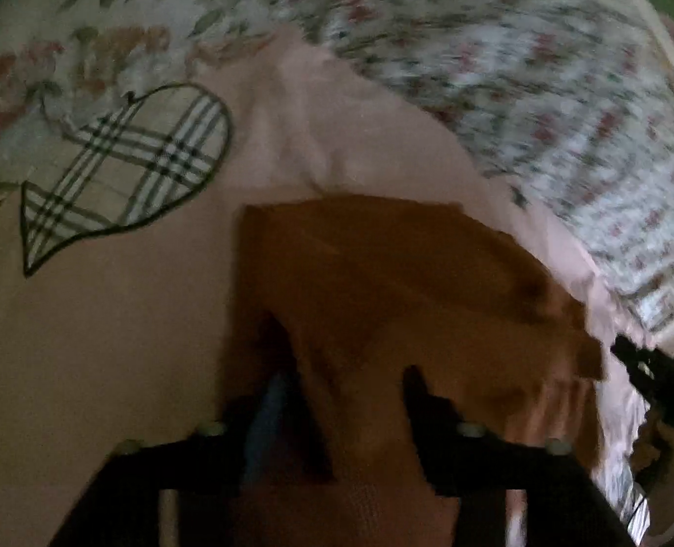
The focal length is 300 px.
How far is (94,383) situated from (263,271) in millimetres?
133

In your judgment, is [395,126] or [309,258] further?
[395,126]

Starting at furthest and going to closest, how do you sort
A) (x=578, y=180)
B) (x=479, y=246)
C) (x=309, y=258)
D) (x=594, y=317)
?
(x=594, y=317)
(x=578, y=180)
(x=479, y=246)
(x=309, y=258)

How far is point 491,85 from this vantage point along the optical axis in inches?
10.11

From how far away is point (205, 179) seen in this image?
0.641 feet

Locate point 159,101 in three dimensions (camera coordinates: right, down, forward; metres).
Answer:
(-0.144, -0.143, 0.188)

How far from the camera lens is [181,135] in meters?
0.192

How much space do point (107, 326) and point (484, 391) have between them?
0.275 m

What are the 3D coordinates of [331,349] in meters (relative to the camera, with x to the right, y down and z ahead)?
(-0.003, 0.044, 0.174)

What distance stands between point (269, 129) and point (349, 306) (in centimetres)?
15.3

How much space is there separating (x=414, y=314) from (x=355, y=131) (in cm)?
17.2

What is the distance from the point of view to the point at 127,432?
128 mm

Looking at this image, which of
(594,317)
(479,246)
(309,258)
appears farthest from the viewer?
(594,317)

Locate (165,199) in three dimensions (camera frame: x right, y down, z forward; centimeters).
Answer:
(-11.8, -5.3, 18.2)

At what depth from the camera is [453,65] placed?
0.248 metres

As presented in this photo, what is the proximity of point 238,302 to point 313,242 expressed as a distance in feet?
0.210

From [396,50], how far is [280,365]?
0.312m

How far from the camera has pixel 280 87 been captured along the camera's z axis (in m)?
0.232

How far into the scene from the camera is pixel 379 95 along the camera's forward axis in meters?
0.290

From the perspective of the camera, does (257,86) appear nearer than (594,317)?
Yes

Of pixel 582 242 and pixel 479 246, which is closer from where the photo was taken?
pixel 479 246

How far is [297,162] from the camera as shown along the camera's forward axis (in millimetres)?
226

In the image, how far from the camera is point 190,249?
0.601 feet
